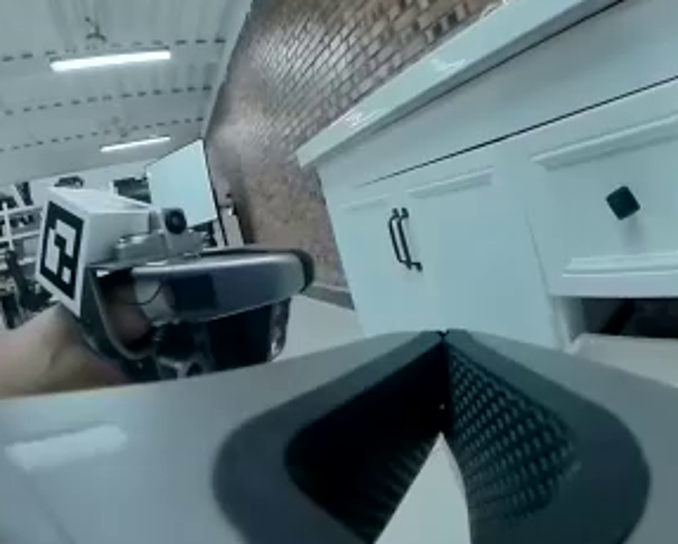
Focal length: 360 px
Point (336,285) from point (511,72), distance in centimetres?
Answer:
220.2 cm
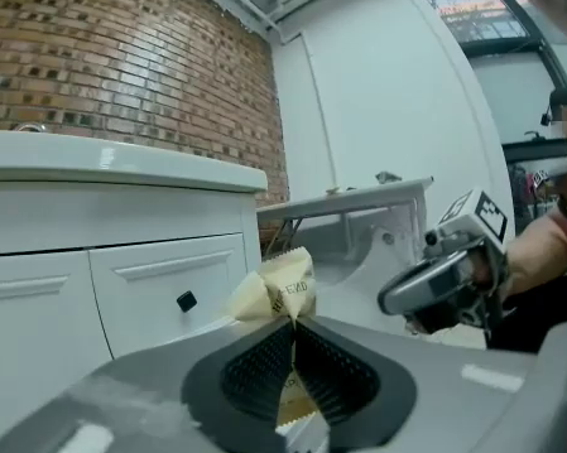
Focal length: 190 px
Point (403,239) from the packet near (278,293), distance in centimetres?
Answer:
75.5 cm
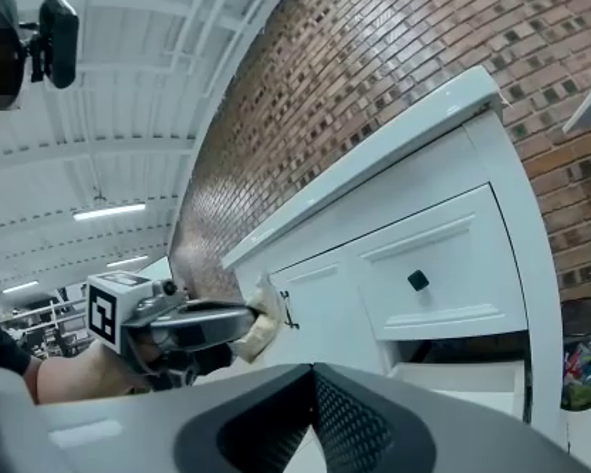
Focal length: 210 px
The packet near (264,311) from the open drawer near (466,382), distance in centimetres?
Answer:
41.7 cm
